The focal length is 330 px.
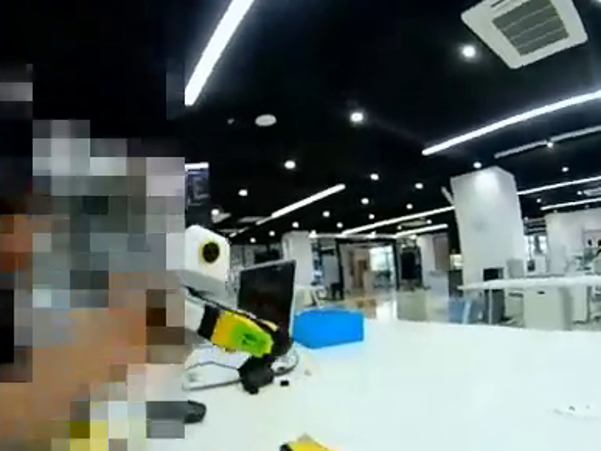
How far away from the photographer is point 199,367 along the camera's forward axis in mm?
754

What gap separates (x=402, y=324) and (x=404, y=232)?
14.721 ft

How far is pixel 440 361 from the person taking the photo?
67.3 cm

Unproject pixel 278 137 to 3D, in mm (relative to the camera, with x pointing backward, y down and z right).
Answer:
(-3864, -1056, -218)

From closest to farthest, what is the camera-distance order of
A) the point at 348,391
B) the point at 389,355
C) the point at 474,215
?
the point at 348,391 < the point at 389,355 < the point at 474,215

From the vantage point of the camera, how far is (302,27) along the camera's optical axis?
2257 millimetres

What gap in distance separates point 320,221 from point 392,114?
2.288 metres

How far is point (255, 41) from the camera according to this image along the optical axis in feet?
7.684

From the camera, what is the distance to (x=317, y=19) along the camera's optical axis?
2.185 m

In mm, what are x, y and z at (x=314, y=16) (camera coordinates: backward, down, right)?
(-2156, -1596, 226)

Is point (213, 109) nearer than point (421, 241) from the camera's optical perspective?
Yes

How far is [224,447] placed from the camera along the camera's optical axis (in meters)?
0.348

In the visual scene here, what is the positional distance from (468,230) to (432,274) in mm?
988

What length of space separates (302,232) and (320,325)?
4.293 metres

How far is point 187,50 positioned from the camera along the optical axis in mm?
2268

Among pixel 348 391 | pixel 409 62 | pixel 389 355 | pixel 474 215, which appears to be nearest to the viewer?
pixel 348 391

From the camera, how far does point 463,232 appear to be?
5192mm

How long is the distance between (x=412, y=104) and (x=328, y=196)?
7.789ft

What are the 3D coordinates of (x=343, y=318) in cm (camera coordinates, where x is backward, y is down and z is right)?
(-102.8, 28.9, 14.8)

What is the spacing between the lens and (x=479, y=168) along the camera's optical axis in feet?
16.661

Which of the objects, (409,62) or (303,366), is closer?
(303,366)

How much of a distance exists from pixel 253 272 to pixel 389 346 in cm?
45.5
